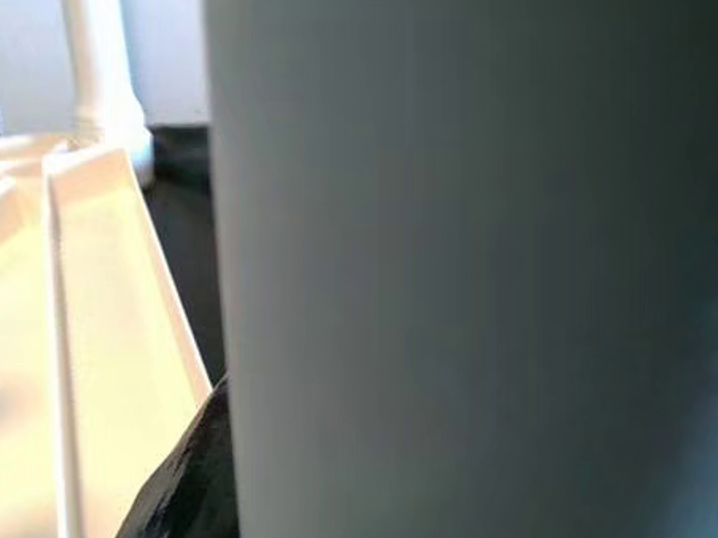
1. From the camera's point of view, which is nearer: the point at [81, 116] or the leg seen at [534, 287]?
the leg seen at [534, 287]
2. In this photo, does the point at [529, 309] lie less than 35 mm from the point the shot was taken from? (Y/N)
N
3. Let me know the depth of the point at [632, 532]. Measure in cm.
5.4 cm
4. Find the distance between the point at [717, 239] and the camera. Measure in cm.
4.6 cm
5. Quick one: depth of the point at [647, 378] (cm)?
4.9 cm
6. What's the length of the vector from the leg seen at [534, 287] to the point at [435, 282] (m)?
0.007 m
